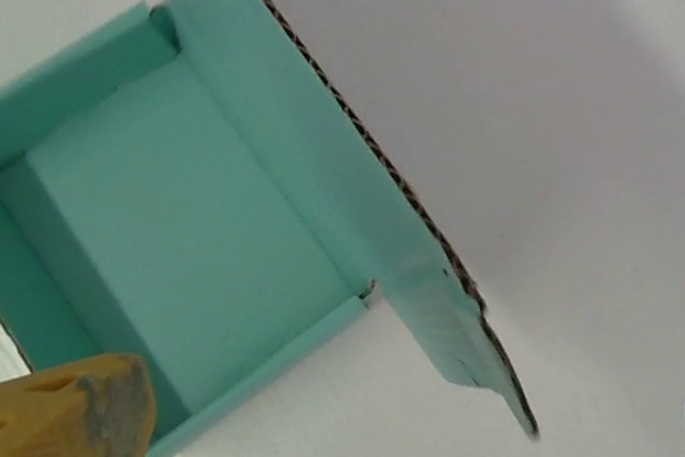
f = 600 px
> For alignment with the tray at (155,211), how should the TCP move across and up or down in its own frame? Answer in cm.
left 11.6 centimetres, then down 6.0 centimetres
